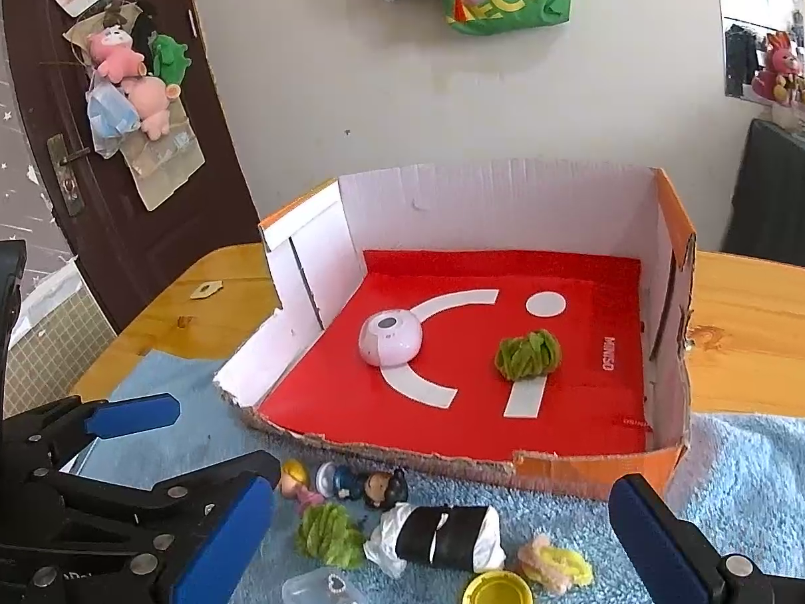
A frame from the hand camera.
Query: If the black-and-white roll and the pink oval gadget were slid sideways until both sat on one line of sight from the camera, which would be hidden behind the other, the pink oval gadget or the black-and-white roll?
A: the pink oval gadget
B: the black-and-white roll
Result: A
Query: In a y-up frame laid over the photo, is the y component of the offset vector from the yellow lid toward the pink oval gadget positive or negative?
A: negative
B: positive
Result: B
